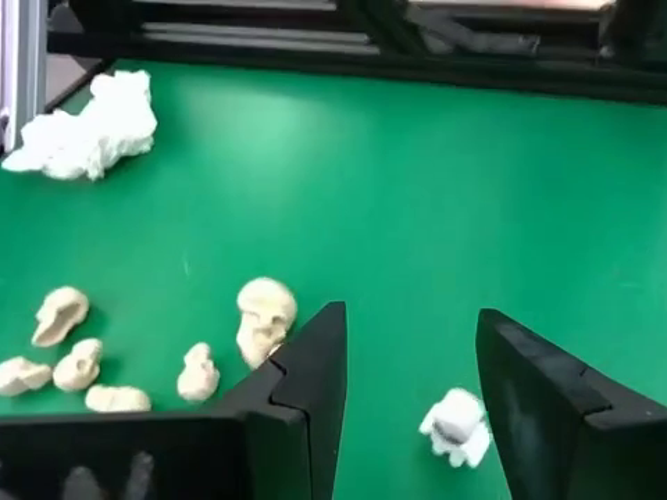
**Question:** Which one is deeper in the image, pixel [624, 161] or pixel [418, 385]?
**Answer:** pixel [624, 161]

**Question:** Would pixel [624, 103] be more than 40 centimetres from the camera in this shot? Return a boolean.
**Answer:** false

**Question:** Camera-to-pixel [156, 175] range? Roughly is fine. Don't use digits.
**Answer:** twenty-five centimetres

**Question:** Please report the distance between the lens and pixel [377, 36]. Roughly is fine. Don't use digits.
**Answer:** twenty-six centimetres

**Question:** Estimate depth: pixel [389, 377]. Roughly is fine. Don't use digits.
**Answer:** sixteen centimetres

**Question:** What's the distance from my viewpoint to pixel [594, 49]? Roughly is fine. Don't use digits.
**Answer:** twenty-four centimetres

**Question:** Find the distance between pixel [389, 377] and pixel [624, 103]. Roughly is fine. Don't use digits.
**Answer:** twenty centimetres

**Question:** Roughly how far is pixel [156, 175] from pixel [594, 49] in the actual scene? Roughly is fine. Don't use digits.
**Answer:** twenty-five centimetres

